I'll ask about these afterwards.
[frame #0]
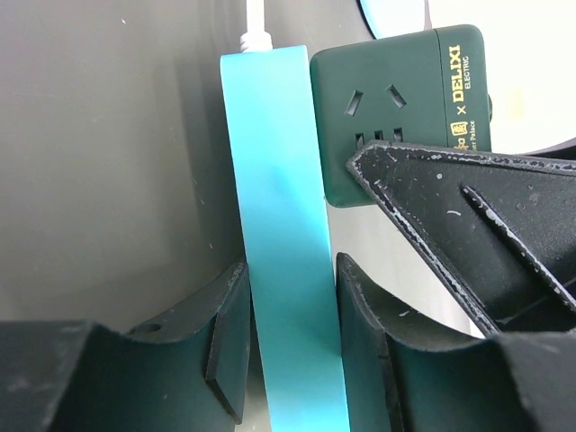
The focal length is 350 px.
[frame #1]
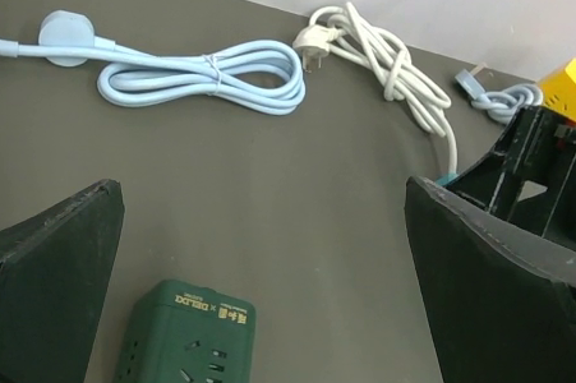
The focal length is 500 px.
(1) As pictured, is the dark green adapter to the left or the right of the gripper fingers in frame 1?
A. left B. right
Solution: A. left
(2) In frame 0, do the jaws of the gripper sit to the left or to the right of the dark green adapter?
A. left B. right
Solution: A. left
